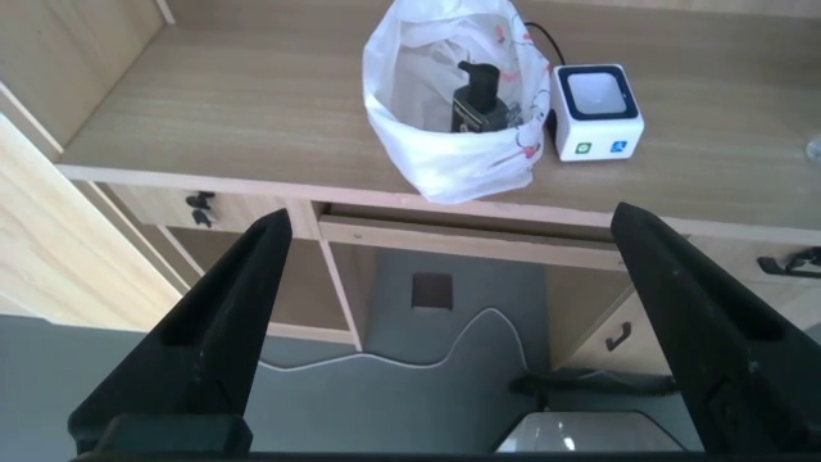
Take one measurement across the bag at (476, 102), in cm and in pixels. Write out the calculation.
Actual size ≈ 20.6 cm
Edge pixels: (364, 102), (548, 102)
Apparent size = 548 − 364 = 184 px
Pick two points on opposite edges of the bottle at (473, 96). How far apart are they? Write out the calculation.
Actual size ≈ 4.9 cm
Edge pixels: (454, 96), (499, 98)
Apparent size = √((499 − 454)² + (98 − 96)²) = 45 px
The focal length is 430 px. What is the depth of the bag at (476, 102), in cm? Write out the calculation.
Distance = focal length × actual size / apparent size = 430 × 20.6 / 184 = 48.1 cm
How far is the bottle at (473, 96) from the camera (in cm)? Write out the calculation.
Distance = focal length × actual size / apparent size = 430 × 4.9 / 45 = 46.8 cm
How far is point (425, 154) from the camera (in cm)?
43.1
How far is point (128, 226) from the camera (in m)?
0.68
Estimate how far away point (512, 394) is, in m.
1.06
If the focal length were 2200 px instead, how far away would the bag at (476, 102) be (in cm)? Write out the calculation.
Distance = focal length × actual size / apparent size = 2200 × 20.6 / 184 = 246.3 cm
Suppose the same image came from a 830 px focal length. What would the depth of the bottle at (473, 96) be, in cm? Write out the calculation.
Distance = focal length × actual size / apparent size = 830 × 4.9 / 45 = 90.4 cm
